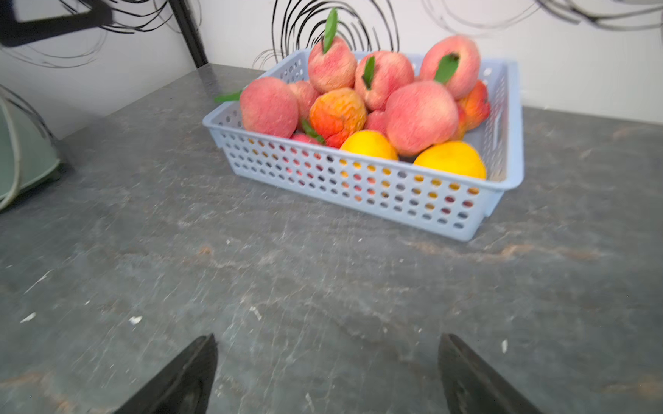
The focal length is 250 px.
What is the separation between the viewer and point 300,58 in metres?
0.450

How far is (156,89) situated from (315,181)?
58.1 centimetres

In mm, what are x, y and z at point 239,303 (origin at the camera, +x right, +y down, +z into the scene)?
(-88, 86, 242)

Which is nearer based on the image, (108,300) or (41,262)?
(108,300)

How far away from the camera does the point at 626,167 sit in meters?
0.310

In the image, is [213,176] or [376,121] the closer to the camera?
[376,121]

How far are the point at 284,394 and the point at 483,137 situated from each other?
0.366 meters

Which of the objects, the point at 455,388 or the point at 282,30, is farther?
the point at 282,30

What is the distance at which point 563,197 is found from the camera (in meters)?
0.290

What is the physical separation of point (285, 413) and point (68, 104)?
2.395ft

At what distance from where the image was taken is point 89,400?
200 millimetres

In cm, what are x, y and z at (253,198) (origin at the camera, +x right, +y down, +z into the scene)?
(-10.3, -1.0, 33.3)

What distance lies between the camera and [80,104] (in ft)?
1.813

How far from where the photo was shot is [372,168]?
0.246m

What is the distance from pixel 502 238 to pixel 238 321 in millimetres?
269

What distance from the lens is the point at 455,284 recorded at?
236 millimetres

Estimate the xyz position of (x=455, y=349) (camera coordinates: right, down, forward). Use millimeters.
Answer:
(41, 44, 86)

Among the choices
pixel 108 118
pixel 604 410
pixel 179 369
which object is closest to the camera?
pixel 179 369

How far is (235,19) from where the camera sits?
0.636m

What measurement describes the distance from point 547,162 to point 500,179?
0.590ft

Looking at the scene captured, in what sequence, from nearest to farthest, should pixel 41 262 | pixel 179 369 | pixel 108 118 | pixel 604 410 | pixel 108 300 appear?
pixel 179 369, pixel 604 410, pixel 108 300, pixel 41 262, pixel 108 118

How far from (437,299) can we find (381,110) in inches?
8.60

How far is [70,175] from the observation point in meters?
0.407
